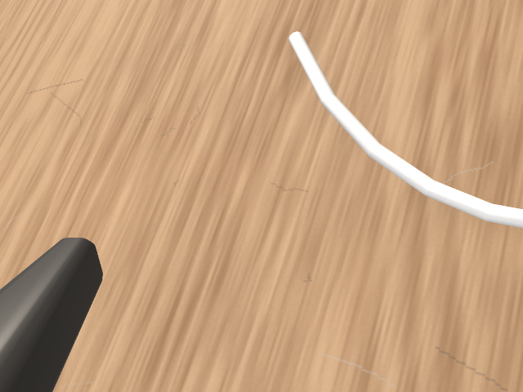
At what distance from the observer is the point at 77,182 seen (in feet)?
0.506

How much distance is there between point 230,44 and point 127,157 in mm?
49

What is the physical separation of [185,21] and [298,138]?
6.4cm

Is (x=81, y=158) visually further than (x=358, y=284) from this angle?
Yes

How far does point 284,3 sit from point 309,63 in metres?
0.030

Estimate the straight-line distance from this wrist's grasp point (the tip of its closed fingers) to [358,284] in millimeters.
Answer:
24

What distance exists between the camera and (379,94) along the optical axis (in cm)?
13.7

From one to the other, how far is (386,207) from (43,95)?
12.4 centimetres

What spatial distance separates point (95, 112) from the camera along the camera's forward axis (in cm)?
16.3

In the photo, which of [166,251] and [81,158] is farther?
[81,158]

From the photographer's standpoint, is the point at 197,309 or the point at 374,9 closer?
the point at 197,309

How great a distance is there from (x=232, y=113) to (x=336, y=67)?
34mm

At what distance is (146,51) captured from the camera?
168mm

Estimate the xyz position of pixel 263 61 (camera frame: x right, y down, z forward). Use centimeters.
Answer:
(0.0, -4.2, 15.3)

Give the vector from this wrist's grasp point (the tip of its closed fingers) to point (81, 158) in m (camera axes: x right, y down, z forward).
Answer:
(-0.069, -0.024, 0.057)

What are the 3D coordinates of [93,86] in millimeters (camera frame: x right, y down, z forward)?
(-57, -37, 168)

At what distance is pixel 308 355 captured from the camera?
0.116m

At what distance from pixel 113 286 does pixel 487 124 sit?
4.33 inches

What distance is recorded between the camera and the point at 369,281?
4.67 inches

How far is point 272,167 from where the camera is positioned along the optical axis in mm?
138

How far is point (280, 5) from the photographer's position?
15.9 cm

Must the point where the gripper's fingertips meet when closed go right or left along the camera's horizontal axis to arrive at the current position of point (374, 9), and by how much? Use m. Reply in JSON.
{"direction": "right", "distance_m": 0.023}

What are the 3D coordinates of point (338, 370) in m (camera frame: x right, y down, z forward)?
(0.018, 0.041, 0.113)

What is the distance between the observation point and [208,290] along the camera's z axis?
129mm
